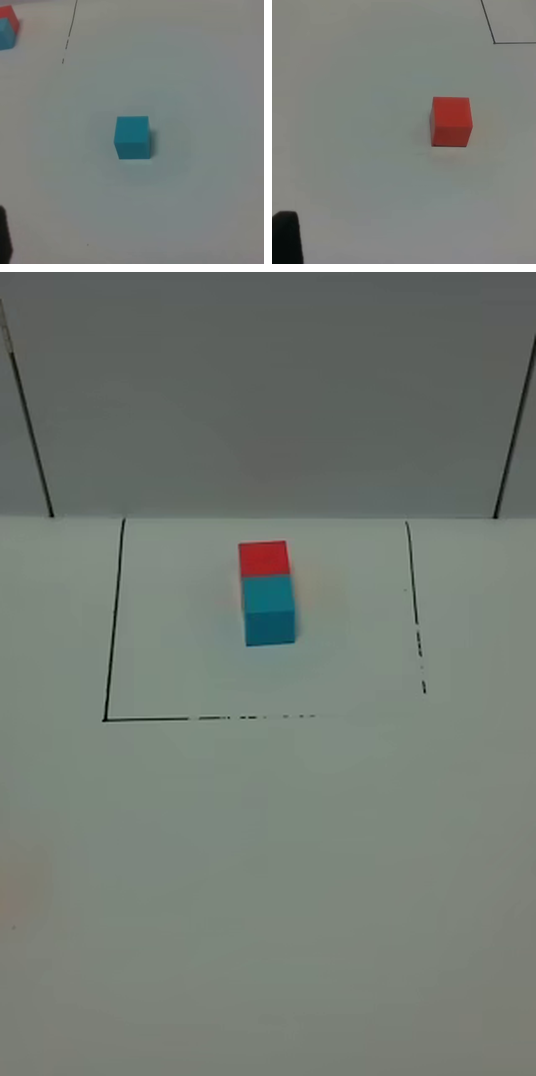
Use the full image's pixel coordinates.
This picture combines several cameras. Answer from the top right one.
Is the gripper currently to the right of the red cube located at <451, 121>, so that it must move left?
No
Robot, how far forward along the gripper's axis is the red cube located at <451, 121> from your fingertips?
24.4 cm
